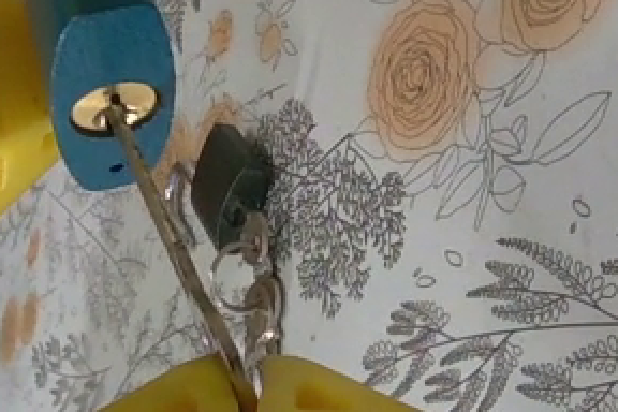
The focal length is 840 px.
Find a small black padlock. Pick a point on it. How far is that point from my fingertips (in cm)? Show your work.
Where the fingertips would meet: pixel (246, 408), depth ~ 9.3 cm
Small black padlock: pixel (232, 177), depth ~ 25.4 cm
Forward = object depth - fingertip depth = 25.4 - 9.3 = 16.1 cm
Right of the fingertips ~ -0.2 cm
Down from the fingertips ~ -0.9 cm
Distance = sqrt(forward**2 + right**2 + down**2) = sqrt(16.1**2 + (-0.2)**2 + (-0.9)**2) = 16.1 cm
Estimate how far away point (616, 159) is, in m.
0.151
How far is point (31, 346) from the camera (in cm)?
44.2
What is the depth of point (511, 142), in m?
0.174
